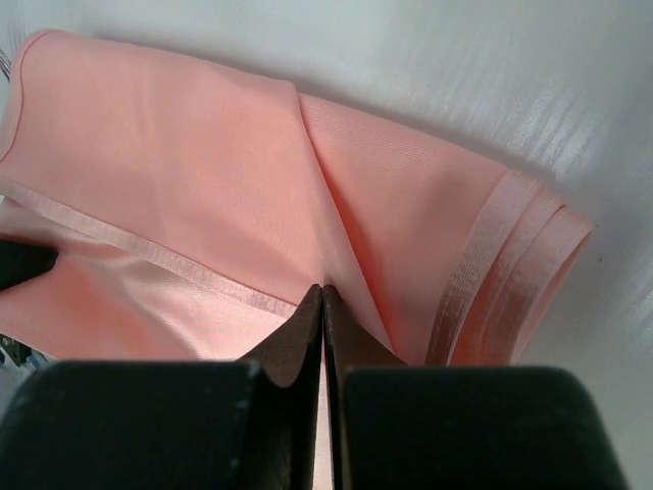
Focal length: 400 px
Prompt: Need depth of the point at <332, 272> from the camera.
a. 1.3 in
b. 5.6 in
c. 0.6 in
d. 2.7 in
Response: b

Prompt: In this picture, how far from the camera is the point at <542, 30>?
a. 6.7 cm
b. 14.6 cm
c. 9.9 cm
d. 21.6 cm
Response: c

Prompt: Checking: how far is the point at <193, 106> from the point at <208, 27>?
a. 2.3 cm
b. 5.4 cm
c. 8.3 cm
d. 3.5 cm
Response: d

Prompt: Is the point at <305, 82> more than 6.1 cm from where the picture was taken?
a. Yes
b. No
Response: a

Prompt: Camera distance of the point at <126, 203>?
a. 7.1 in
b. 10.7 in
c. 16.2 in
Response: a

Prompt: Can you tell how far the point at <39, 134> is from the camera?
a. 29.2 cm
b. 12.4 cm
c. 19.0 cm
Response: c

